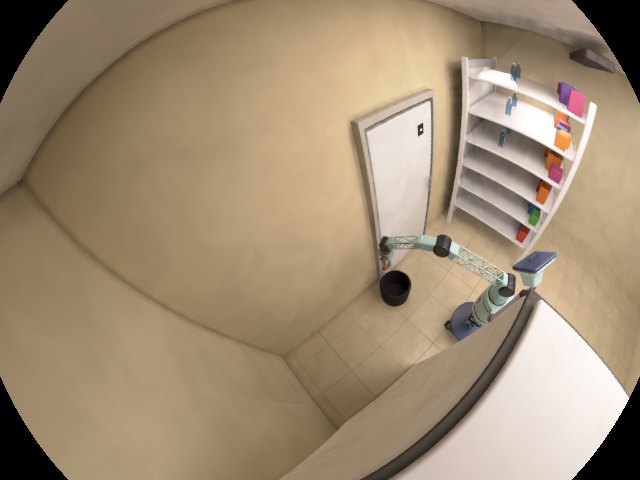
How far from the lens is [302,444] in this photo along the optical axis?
103.1 cm

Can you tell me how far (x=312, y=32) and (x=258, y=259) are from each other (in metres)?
1.404

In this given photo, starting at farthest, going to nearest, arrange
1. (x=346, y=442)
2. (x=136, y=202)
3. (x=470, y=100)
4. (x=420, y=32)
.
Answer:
(x=470, y=100), (x=420, y=32), (x=136, y=202), (x=346, y=442)

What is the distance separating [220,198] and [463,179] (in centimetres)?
289.0

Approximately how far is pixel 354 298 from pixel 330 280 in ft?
2.643

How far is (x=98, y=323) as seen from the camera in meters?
0.467

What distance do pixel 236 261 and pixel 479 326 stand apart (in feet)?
7.402

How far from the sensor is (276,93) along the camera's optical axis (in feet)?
2.721

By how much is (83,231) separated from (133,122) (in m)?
0.575

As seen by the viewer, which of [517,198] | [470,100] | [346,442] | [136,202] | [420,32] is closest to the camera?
[346,442]

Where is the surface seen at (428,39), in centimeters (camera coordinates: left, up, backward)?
(-94.2, 174.0, -103.9)

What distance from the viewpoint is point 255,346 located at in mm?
1906

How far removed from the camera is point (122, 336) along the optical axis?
0.566 m

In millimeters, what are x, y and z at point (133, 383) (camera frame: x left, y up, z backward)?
(742, -571, -450)

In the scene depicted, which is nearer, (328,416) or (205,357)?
(205,357)

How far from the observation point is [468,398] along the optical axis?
22.2 cm

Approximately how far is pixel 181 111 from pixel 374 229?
174.1cm

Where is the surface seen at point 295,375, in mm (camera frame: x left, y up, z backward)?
(304, -1680, -2214)

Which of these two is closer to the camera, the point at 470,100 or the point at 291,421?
the point at 291,421

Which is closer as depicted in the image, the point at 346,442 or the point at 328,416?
the point at 346,442

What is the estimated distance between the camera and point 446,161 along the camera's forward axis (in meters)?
2.292

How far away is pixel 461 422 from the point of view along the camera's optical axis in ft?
0.627

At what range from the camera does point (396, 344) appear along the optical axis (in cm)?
213.2
